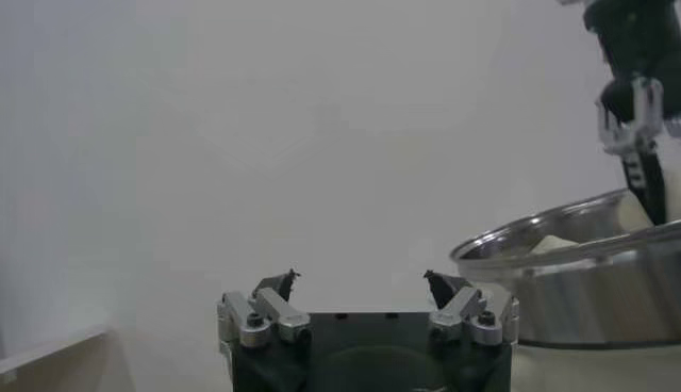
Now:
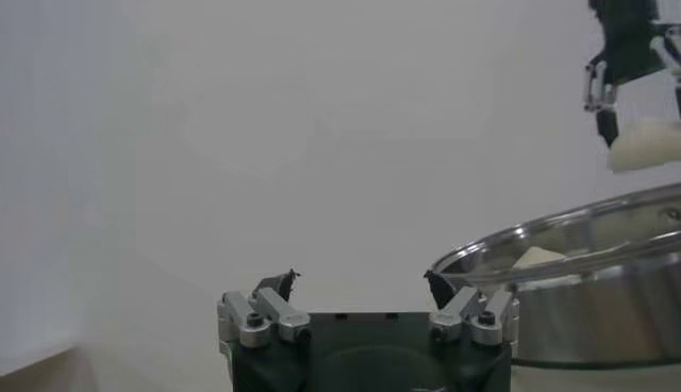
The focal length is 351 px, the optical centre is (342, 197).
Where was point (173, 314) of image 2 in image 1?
[198, 301]
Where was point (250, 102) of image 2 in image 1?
[269, 96]
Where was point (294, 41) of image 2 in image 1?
[311, 35]
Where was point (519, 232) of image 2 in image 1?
[535, 221]
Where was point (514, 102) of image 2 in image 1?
[530, 93]
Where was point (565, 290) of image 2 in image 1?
[580, 274]
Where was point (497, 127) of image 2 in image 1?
[513, 118]
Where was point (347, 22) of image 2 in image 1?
[363, 16]
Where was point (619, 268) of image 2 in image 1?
[633, 253]
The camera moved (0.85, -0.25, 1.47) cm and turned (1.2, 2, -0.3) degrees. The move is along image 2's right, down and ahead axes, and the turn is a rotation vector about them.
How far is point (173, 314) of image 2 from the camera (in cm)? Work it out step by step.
Match in image 1: (198, 301)
Lens distortion: small
Corrected for the turn = (198, 301) rotated by (-1.2, -2, 0.3) degrees = (182, 310)
Shift in x = 182 - 173 = 9 px, too small to triangulate
Depth ≈ 59.6 cm
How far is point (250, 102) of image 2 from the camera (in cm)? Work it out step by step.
Match in image 1: (269, 96)
Lens distortion: small
Corrected for the turn = (269, 96) rotated by (-1.2, -2, 0.3) degrees = (257, 103)
Shift in x = 257 - 250 = 7 px, too small to triangulate
Depth ≈ 59.4 cm
